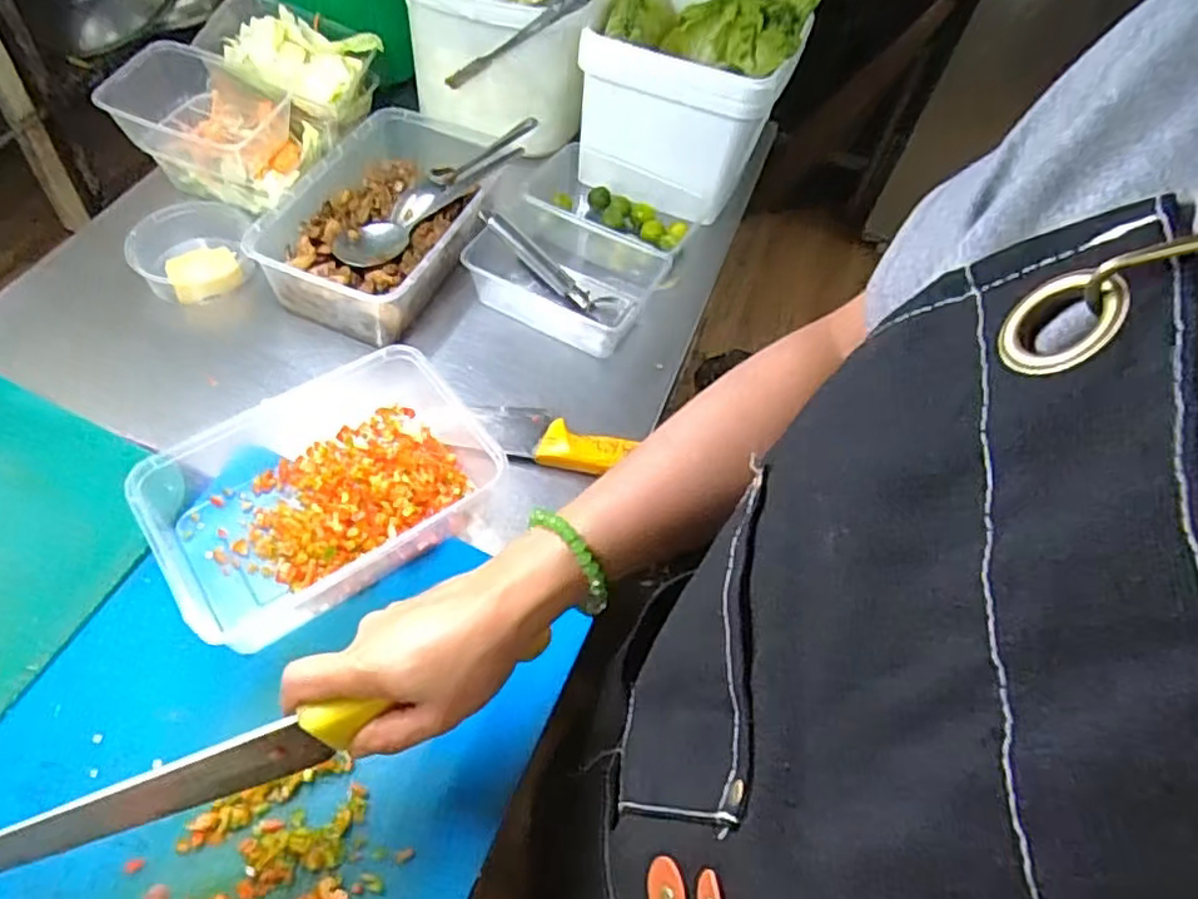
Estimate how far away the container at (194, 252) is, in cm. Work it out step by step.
Edge pixels: (124, 256), (246, 256)
Actual span across the view ~ 11.8 cm
Span in pixels = 246 - 124 = 122 px
Focal length ~ 750 px
Distance = focal length * actual span / span in pixels = 750 * 11.8 / 122 = 72.5 cm
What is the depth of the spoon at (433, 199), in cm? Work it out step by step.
Edge pixels: (339, 262), (538, 124)
Actual span across the view ~ 23.1 cm
Span in pixels = sqrt((538 - 339)**2 + (262 - 124)**2) = 242 px
Distance = focal length * actual span / span in pixels = 750 * 23.1 / 242 = 71.6 cm
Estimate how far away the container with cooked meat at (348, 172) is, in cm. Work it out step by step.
Edge pixels: (440, 121), (302, 318)
Actual span across the view ~ 23.4 cm
Span in pixels = sqrt((440 - 302)**2 + (318 - 121)**2) = 241 px
Distance = focal length * actual span / span in pixels = 750 * 23.4 / 241 = 72.8 cm
